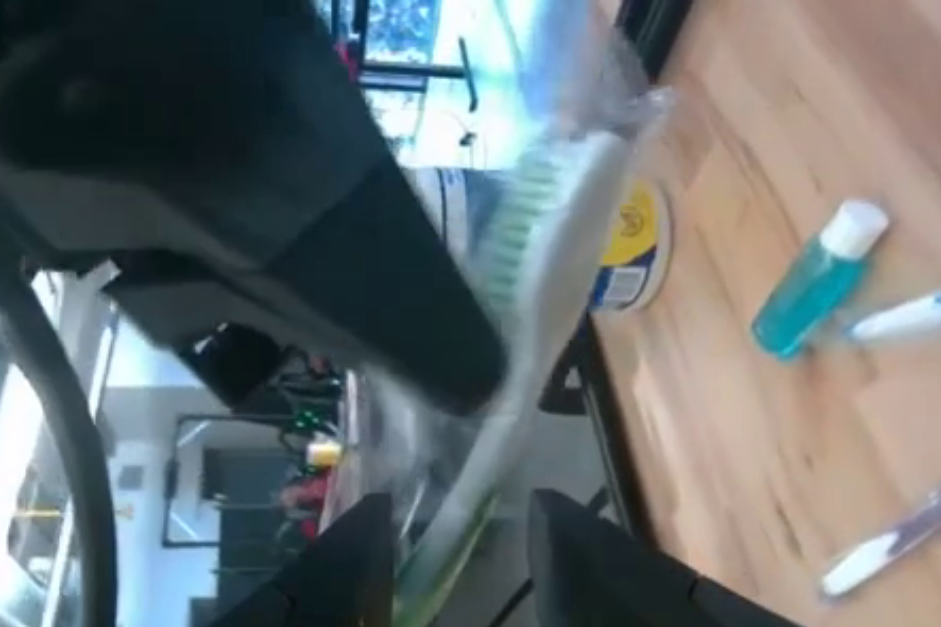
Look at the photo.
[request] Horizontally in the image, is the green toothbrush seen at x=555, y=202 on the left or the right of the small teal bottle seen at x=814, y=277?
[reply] left
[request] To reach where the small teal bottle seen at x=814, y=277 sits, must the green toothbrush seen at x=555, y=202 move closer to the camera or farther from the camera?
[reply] farther
